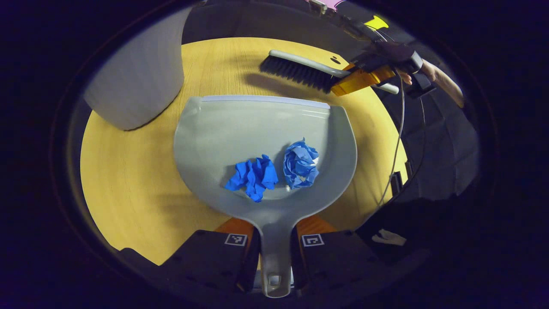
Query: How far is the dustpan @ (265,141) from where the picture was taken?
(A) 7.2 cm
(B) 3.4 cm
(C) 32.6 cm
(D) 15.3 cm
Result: D
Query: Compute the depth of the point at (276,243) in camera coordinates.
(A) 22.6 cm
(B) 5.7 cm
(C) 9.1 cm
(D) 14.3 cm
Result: C
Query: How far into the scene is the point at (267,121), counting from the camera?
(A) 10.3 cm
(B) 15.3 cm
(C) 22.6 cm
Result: B
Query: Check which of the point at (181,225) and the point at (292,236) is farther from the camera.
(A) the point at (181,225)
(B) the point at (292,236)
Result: A
